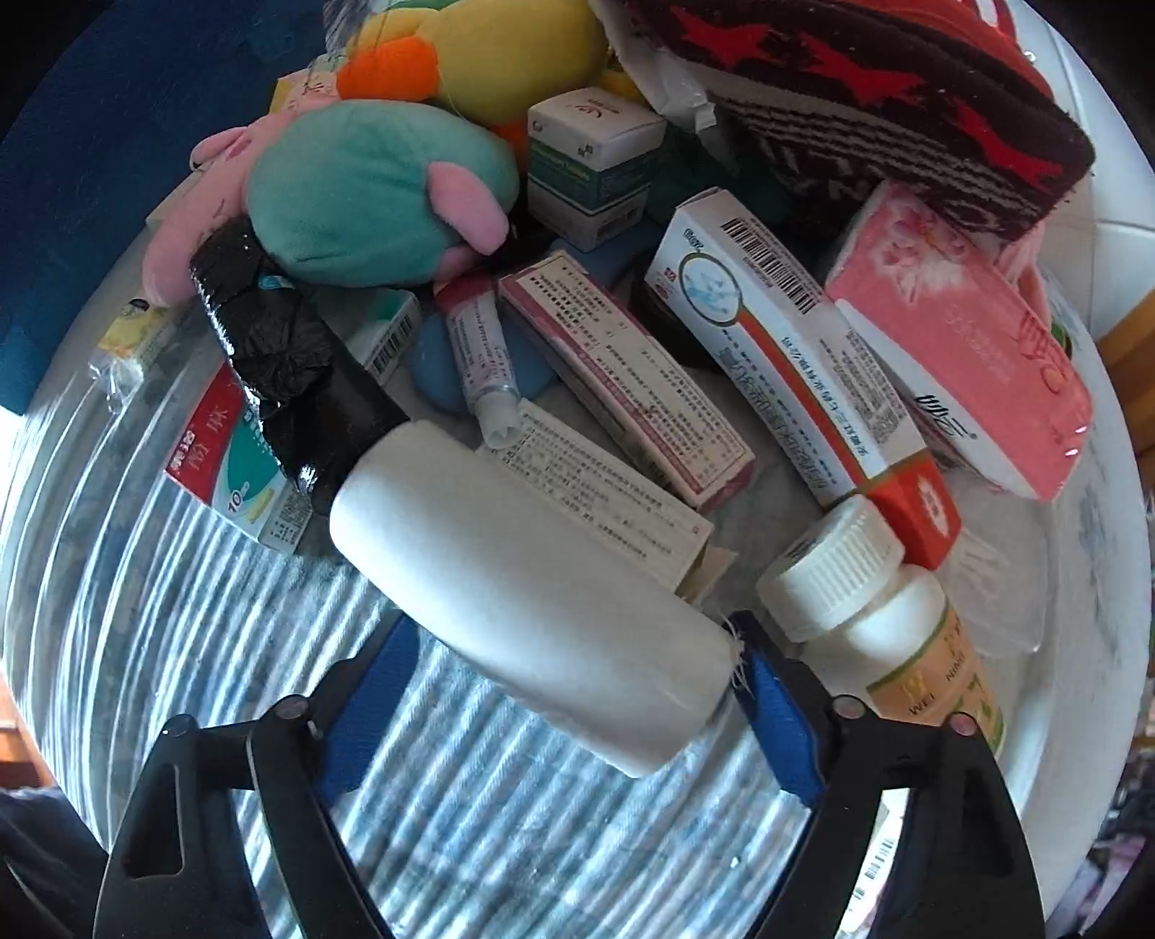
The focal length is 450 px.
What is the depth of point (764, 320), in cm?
11.1
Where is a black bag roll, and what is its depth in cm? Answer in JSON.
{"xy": [318, 405], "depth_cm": 10.2}
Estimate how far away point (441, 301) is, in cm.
14.8
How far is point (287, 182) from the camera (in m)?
0.101
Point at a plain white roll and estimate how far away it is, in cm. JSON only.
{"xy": [575, 630], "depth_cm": 8.6}
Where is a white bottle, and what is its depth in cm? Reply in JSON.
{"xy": [884, 637], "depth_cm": 8.7}
